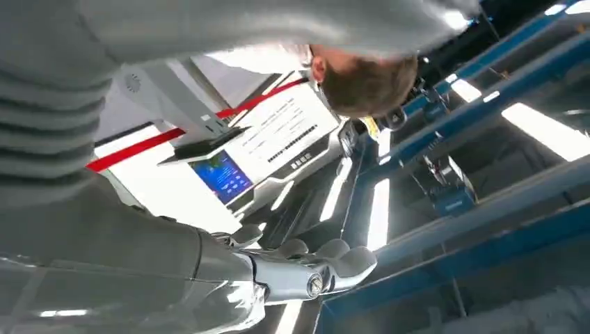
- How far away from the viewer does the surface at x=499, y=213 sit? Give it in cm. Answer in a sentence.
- The camera sees the surface at x=499, y=213 at a depth of 222.8 cm.
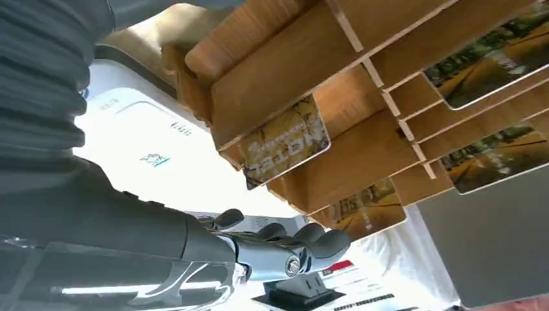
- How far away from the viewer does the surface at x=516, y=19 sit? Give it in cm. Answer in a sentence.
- The camera sees the surface at x=516, y=19 at a depth of 13.2 cm.
